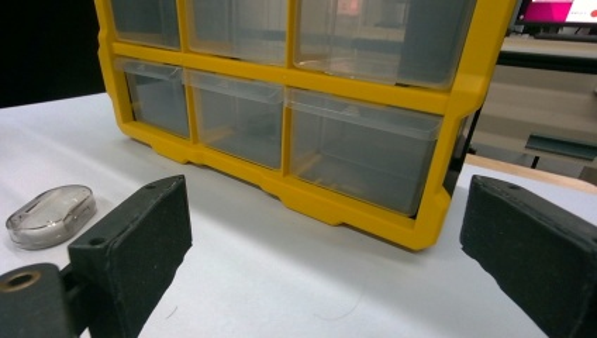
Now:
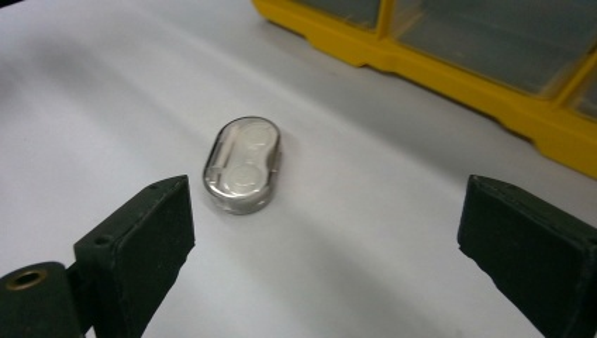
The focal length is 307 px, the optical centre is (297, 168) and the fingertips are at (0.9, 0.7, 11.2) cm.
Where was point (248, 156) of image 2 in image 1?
[58, 207]
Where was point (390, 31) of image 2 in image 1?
[200, 138]
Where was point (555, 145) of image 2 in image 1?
[288, 198]
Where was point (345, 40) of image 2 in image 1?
[173, 145]
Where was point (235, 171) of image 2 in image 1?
[41, 216]
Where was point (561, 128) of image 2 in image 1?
[286, 186]
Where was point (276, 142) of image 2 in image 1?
[85, 199]
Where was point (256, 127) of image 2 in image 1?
[76, 190]
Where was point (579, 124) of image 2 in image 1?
[296, 183]
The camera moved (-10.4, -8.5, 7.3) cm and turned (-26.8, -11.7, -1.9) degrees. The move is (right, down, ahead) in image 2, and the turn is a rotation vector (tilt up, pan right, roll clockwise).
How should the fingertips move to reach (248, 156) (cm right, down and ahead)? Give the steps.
In image 1: (58, 207)
Lens distortion: small
Without the rotation = (58, 207) rotated by (26.8, 11.7, 1.9) degrees = (138, 56)
Shift in x = 138 − 248 = -110 px
Pixels from centre = 138 − 297 = -159 px
Depth = (focal length × move right − pixels from centre × move ahead) ÷ shift = (307 × (-10.4) − (-159) × 7.3) ÷ (-110) = (-3192.8 − (-1160.7)) ÷ (-110) = -2032.1 ÷ (-110) = 18.5 cm
Right of the camera = (x − centre x) × depth ÷ focal length = (248 − 297) × 18.5 ÷ 307 = -3.0 cm
Down from the camera = (y − centre y) × depth ÷ focal length = (156 − 168) × 18.5 ÷ 307 = -0.7 cm
Offset = (right, down, depth) − fingertips = (-3.0, -0.7, 18.5) − (0.9, 0.7, 11.2) = (-3.9, -1.4, 7.3) cm
Between the fingers? no
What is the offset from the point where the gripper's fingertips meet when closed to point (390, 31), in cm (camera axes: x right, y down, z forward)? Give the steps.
In image 1: (200, 138)
Lens distortion: small
Without the rotation = (200, 138) rotated by (26.8, 11.7, 1.9) degrees = (260, -24)
Shift in x = 260 − 390 = -130 px
Pixels from centre = 260 − 297 = -37 px
Depth = (focal length × move right − pixels from centre × move ahead) ÷ shift = (307 × (-10.4) − (-37) × 7.3) ÷ (-130) = (-3192.8 − (-270.1)) ÷ (-130) = -2922.7 ÷ (-130) = 22.5 cm
Right of the camera = (x − centre x) × depth ÷ focal length = (390 − 297) × 22.5 ÷ 307 = 6.8 cm
Down from the camera = (y − centre y) × depth ÷ focal length = (31 − 168) × 22.5 ÷ 307 = -10.0 cm
Offset = (right, down, depth) − fingertips = (6.8, -10.0, 22.5) − (0.9, 0.7, 11.2) = (5.9, -10.7, 11.3) cm
Between the fingers? no
